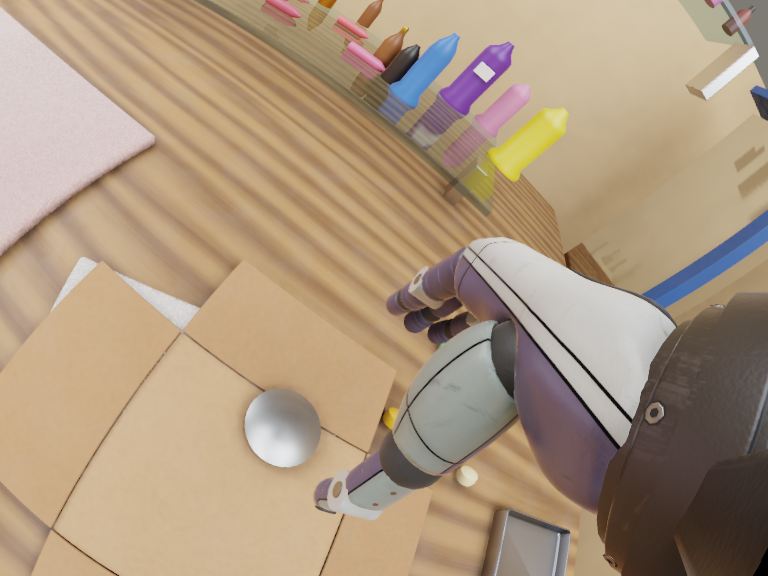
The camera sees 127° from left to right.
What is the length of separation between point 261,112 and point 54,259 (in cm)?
38.1

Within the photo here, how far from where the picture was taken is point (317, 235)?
0.42 metres

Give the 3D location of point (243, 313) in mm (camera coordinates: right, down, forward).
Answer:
(-128, 23, 296)

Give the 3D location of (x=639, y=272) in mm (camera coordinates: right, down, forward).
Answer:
(651, -39, 713)

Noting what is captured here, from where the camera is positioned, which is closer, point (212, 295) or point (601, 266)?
point (212, 295)

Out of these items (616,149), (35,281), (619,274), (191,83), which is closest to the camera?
(35,281)

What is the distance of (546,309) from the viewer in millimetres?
70

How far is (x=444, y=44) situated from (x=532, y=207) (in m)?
0.73

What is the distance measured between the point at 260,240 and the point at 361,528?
312 mm

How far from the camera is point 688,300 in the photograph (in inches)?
23.99

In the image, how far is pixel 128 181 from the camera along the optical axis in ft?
0.96

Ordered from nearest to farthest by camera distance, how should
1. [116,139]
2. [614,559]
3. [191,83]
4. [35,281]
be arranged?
[614,559], [35,281], [116,139], [191,83]

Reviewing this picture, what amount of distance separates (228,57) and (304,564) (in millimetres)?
754

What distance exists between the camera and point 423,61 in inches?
18.60

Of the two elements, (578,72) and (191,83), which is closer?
(191,83)

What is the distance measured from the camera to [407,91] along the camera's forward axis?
1.680ft

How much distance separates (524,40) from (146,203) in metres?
1.26

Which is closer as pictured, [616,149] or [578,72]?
[578,72]

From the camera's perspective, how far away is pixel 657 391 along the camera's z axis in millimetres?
40

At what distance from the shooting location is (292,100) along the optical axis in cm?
54.3

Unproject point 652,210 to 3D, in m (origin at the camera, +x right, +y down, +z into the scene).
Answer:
(0.777, -0.224, 0.772)

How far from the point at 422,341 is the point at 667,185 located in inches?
36.82

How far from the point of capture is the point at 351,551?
23.9 cm
